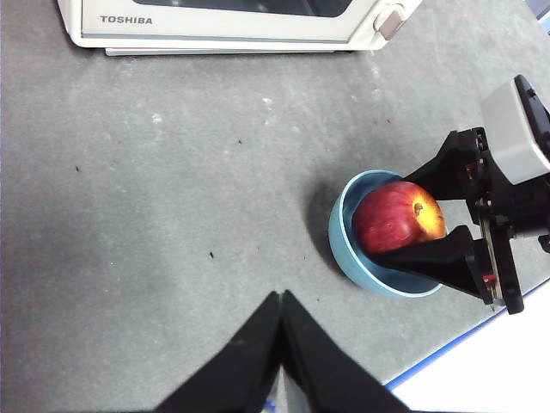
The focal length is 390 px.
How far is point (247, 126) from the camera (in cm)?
40.2
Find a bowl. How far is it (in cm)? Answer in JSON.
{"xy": [345, 249], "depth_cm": 33.6}
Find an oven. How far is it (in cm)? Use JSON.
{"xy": [232, 22], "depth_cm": 37.2}
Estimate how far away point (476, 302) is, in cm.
43.3
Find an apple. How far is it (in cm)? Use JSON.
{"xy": [395, 215], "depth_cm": 33.1}
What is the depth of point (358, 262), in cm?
32.2
